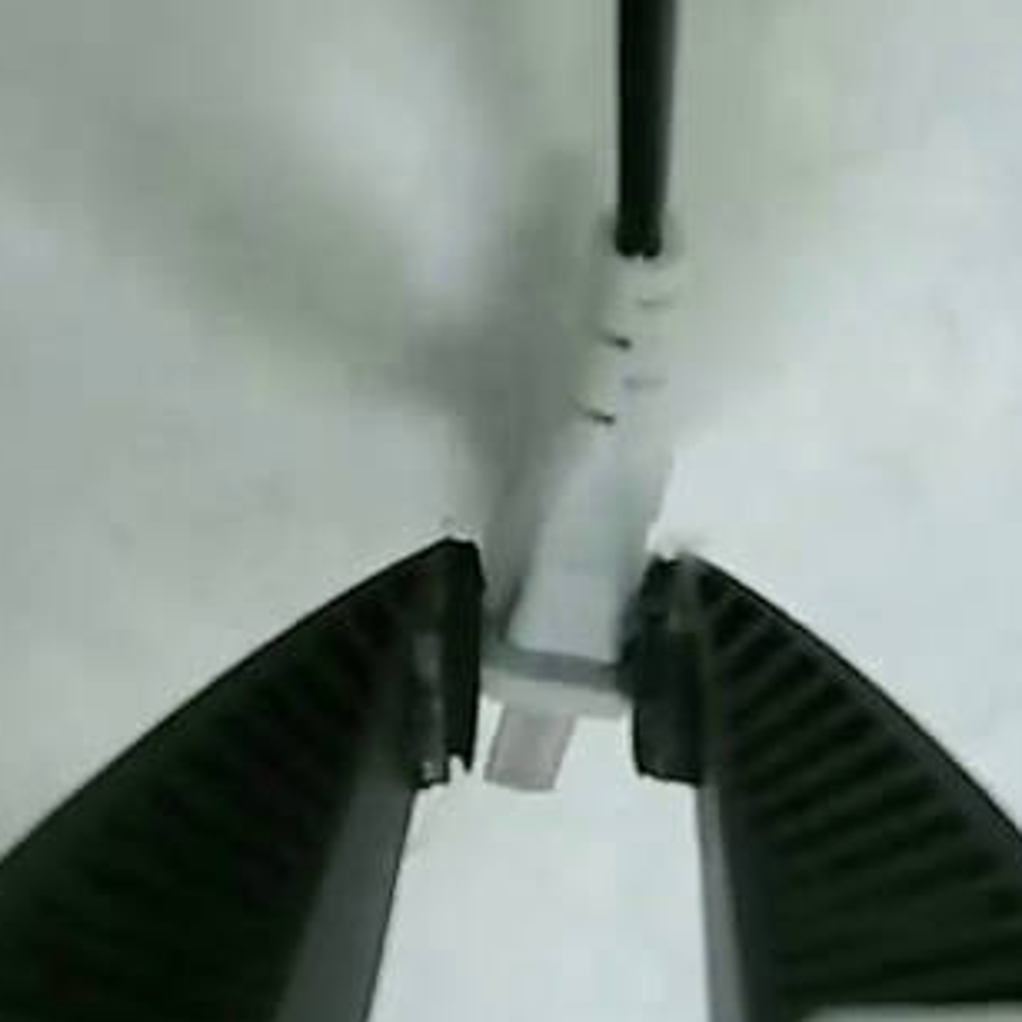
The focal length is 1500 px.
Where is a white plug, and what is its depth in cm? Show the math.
Location: (557, 614)
Edge pixels: (533, 500), (654, 522)
Size in the image = √((654 - 533)² + (522 - 500)²) = 123 px
Actual size ≈ 1.1 cm
Distance = focal length × actual size / size in the image = 1500 × 1.1 / 123 = 13.4 cm
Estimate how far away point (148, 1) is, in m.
0.110
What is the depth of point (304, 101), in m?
0.114
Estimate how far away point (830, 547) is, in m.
0.134
